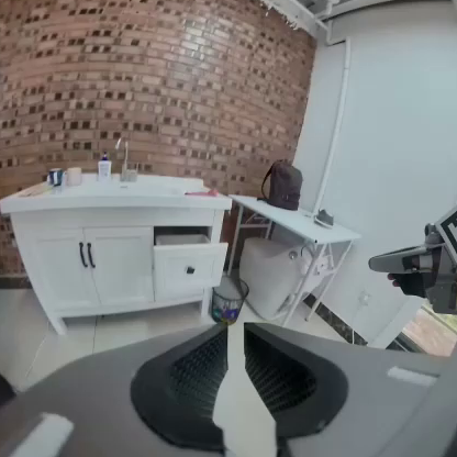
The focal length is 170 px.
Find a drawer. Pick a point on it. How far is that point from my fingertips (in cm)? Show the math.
Where the fingertips would meet: pixel (248, 322), depth ~ 11.0 cm
Drawer: pixel (184, 267), depth ~ 63.8 cm
Forward = object depth - fingertip depth = 63.8 - 11.0 = 52.8 cm
Right of the fingertips ~ -21.9 cm
Down from the fingertips ~ 3.2 cm
Straight-line distance = sqrt(forward**2 + right**2 + down**2) = sqrt(52.8**2 + (-21.9)**2 + 3.2**2) = 57.3 cm
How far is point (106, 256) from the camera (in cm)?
62.9
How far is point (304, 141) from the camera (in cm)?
134.2
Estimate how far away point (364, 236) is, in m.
0.999
